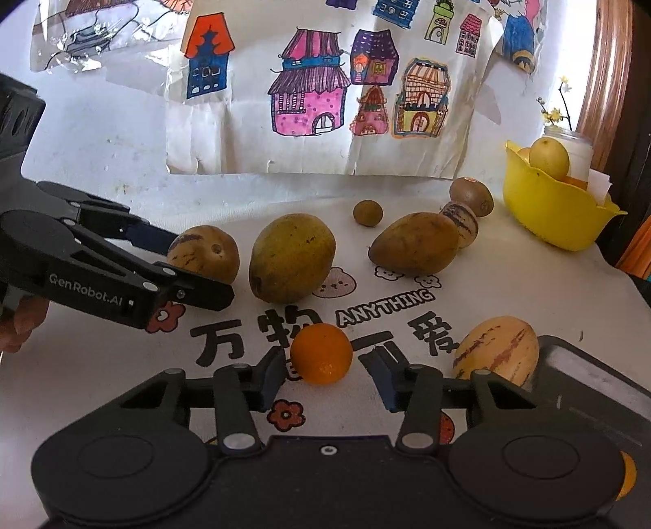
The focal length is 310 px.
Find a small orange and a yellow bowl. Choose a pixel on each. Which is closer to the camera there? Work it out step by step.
Small orange: pixel (322, 354), depth ≈ 15.2 cm
Yellow bowl: pixel (558, 220), depth ≈ 30.5 cm
Depths: 15.2 < 30.5
Answer: small orange
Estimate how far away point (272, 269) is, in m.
0.18
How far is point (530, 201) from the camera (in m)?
0.33
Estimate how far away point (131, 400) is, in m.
0.07
